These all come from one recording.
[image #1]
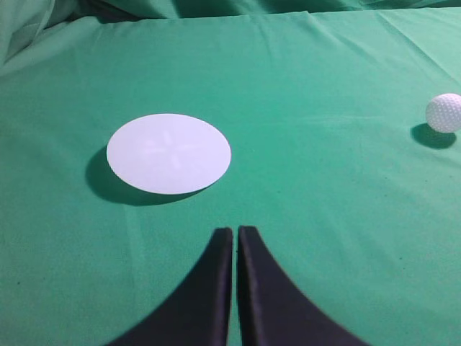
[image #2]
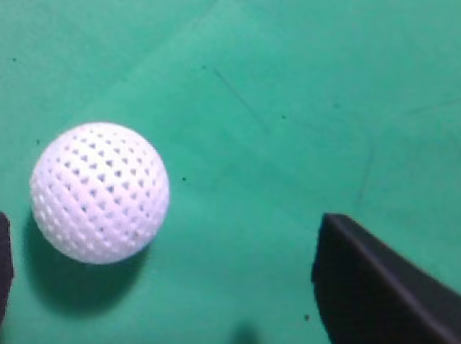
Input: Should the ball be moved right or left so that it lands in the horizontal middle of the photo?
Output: Right.
